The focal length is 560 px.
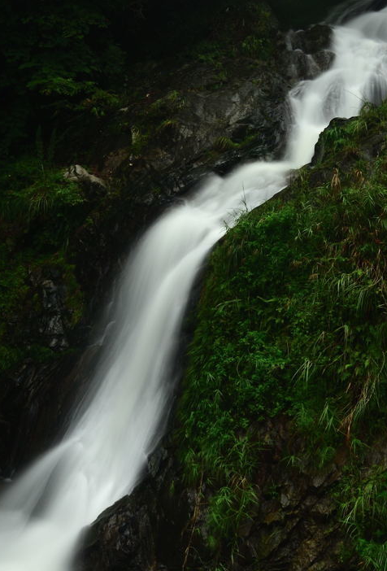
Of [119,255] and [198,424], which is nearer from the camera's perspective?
[198,424]

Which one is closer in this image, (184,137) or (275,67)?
(184,137)

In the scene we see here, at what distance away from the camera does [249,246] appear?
5.54m

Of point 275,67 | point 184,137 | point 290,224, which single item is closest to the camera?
point 290,224

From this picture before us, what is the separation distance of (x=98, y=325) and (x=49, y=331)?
0.87 m

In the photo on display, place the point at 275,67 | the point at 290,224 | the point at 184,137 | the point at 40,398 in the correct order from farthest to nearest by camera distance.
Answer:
the point at 275,67 > the point at 184,137 > the point at 40,398 > the point at 290,224

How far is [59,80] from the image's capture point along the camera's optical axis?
8.97 m

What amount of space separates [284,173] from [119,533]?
211 inches

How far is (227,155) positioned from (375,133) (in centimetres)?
269

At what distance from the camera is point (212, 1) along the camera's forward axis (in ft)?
39.5

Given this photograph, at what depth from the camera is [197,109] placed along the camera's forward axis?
9.32 m

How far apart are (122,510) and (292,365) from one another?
6.11 feet

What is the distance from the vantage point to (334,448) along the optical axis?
419 cm

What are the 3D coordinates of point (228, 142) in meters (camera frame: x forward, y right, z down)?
(8.82, 0.56, -2.26)

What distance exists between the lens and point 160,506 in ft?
15.3

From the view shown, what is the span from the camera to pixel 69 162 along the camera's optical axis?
947cm

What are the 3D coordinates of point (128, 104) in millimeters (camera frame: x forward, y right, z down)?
(9939, -1174, -3246)

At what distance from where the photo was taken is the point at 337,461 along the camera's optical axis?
4.18m

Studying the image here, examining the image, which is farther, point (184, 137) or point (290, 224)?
point (184, 137)

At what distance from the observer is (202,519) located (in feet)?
14.4

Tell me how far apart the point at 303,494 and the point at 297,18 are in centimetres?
1188

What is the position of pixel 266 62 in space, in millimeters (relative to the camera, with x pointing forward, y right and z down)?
(10668, 1410, -4322)

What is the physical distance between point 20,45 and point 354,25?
292 inches
